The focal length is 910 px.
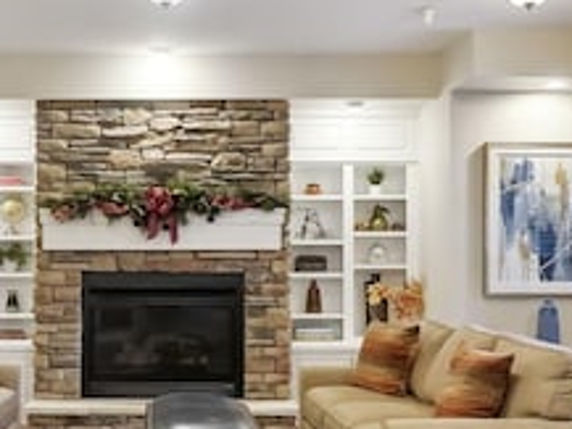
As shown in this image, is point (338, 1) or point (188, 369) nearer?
point (338, 1)

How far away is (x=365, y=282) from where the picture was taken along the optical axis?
758 cm

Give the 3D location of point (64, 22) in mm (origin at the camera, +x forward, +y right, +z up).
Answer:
(5850, -1431, 1236)

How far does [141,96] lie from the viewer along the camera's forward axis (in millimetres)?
6844

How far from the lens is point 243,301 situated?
716 cm

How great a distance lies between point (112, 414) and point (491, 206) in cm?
317

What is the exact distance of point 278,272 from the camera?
23.6 feet

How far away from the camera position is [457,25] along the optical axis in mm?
6314

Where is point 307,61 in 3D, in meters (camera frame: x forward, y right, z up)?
(7.00, 0.14, 1.13)

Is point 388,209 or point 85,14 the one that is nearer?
point 85,14

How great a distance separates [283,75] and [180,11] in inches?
54.5

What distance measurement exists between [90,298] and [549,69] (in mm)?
3693

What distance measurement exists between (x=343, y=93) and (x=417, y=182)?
1.03 metres

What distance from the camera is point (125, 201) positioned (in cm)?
697

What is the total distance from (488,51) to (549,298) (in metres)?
1.88

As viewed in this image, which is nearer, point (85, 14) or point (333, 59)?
point (85, 14)

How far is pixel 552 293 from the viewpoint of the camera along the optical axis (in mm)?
6940

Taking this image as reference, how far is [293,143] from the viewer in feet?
24.3

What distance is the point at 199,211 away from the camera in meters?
7.07

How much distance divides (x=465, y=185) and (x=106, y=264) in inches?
109

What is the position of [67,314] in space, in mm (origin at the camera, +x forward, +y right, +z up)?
(6968, -1712, -783)
